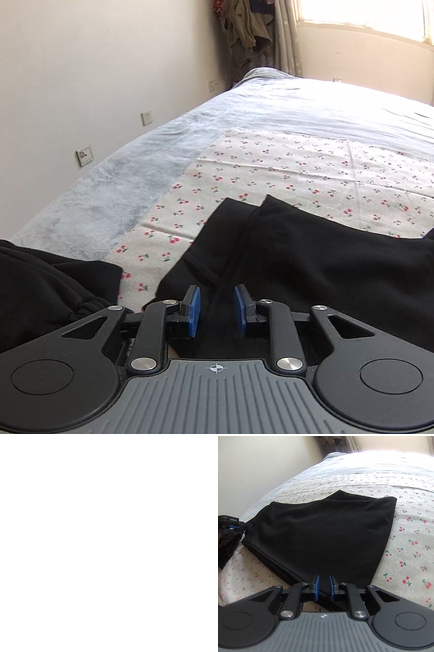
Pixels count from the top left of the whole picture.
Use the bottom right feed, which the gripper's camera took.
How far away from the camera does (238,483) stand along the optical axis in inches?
40.10

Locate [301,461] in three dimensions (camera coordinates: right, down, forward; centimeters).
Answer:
(-37.7, -132.3, 167.0)

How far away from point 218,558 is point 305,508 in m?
0.396

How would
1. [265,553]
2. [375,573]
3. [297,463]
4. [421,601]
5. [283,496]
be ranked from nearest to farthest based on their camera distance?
1. [421,601]
2. [375,573]
3. [265,553]
4. [283,496]
5. [297,463]

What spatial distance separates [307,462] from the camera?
176.7 centimetres

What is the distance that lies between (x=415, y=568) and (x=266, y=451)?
1834 millimetres

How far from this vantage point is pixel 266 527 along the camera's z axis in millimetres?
387

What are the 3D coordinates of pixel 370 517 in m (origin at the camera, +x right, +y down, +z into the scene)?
(0.100, -0.060, 0.264)

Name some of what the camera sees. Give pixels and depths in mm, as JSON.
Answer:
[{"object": "elastic waistband", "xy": [228, 542], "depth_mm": 368}, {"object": "cherry-print sheet", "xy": [419, 544], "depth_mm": 188}]

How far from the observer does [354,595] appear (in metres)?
0.076

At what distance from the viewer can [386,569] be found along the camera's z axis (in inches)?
7.20

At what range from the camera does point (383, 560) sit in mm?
197

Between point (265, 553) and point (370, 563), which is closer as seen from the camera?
point (370, 563)

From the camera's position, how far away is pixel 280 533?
1.083ft

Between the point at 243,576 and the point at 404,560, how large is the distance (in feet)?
1.234

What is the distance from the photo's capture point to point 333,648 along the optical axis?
0.035 meters

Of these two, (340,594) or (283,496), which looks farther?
(283,496)

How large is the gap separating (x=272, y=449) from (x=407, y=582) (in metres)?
1.887
